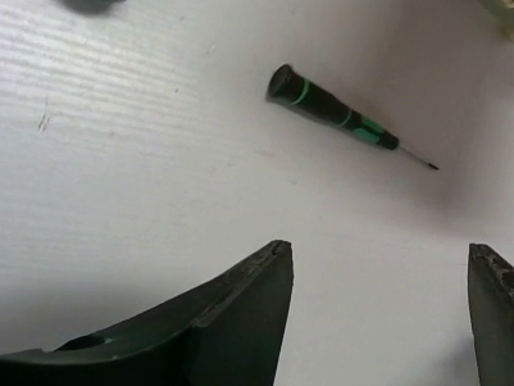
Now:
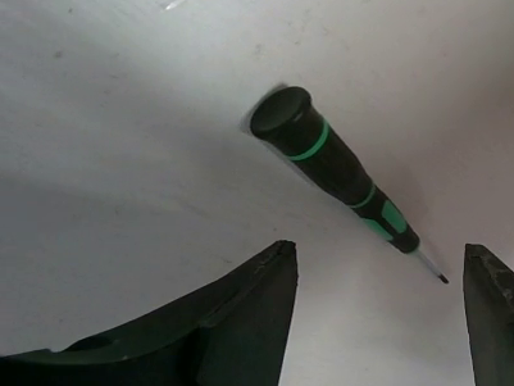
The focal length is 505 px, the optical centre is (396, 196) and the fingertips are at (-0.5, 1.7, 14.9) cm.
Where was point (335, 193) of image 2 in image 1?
[328, 118]
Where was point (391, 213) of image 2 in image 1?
[367, 121]
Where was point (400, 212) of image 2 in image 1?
[373, 121]
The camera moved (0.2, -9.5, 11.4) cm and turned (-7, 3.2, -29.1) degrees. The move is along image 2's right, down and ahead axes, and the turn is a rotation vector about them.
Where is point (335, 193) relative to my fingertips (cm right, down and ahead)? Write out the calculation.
Match in image 1: (328, 118)
Lens distortion: small
With the camera's turn undone = (328, 118) rotated by (7, -3.2, 29.1) degrees = (362, 24)
Disparity in y = 24 - 193 = -169 px
Pixels from centre = 24 - 196 = -172 px
Depth = (focal length × move down - pixels from centre × move ahead) / disparity = (505 × (-9.5) - (-172) × 11.4) / (-169) = (-4797.5 - (-1960.8)) / (-169) = -2836.7 / (-169) = 16.8 cm
Right of the camera = (x - centre x) × depth / focal length = (335 - 396) × 16.8 / 505 = -2.0 cm
Down from the camera = (y - centre y) × depth / focal length = (193 - 196) × 16.8 / 505 = -0.1 cm
Offset = (right, down, depth) - fingertips = (-2.0, -0.1, 16.8) - (-0.5, 1.7, 14.9) = (-1.5, -1.8, 1.9) cm
Would closing now pinch that exact spot? no
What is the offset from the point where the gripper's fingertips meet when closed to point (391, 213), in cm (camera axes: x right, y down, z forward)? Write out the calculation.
Match in image 1: (367, 121)
Lens distortion: small
With the camera's turn undone = (367, 121) rotated by (7, -3.2, 29.1) degrees = (396, 47)
Disparity in y = 47 - 213 = -166 px
Pixels from centre = 47 - 196 = -149 px
Depth = (focal length × move down - pixels from centre × move ahead) / disparity = (505 × (-9.5) - (-149) × 11.4) / (-166) = (-4797.5 - (-1698.6)) / (-166) = -3098.9 / (-166) = 18.7 cm
Right of the camera = (x - centre x) × depth / focal length = (391 - 396) × 18.7 / 505 = -0.2 cm
Down from the camera = (y - centre y) × depth / focal length = (213 - 196) × 18.7 / 505 = 0.6 cm
Offset = (right, down, depth) - fingertips = (-0.2, 0.6, 18.7) - (-0.5, 1.7, 14.9) = (0.3, -1.1, 3.8) cm
Would closing now pinch that exact spot? no
